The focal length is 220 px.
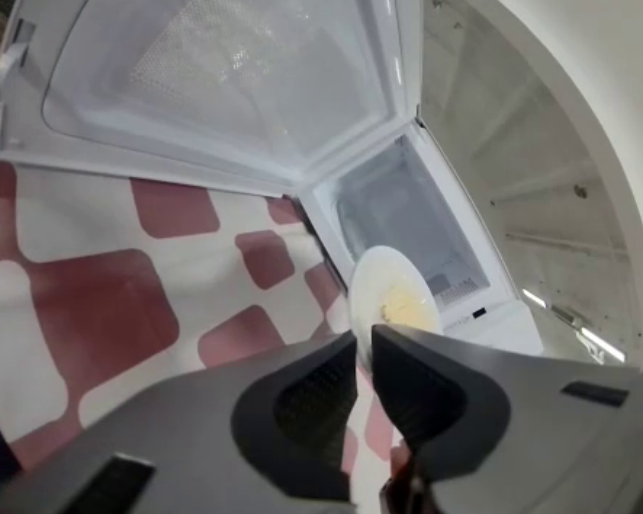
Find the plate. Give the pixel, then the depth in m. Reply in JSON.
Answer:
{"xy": [389, 289], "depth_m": 0.154}

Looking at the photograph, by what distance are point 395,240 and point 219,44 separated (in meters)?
0.55

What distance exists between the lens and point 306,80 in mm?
141

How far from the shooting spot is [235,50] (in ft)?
0.30

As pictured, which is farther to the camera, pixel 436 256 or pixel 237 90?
pixel 436 256

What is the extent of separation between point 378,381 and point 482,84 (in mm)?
3433

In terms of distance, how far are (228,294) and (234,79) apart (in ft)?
0.55

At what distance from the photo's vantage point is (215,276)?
190 millimetres

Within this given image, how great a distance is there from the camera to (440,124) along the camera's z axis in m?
3.37

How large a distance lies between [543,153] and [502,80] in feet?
3.25

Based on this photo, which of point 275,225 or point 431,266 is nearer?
point 275,225

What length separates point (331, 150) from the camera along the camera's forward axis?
10.85 inches

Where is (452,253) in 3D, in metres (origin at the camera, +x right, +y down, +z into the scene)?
(0.334, -0.002, 0.506)

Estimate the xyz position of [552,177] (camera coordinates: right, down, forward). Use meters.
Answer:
(2.717, -0.848, 1.640)

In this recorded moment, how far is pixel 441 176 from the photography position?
10.75 inches

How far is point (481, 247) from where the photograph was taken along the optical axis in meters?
0.27

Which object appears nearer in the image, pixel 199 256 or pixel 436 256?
pixel 199 256

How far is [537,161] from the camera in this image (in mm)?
1747
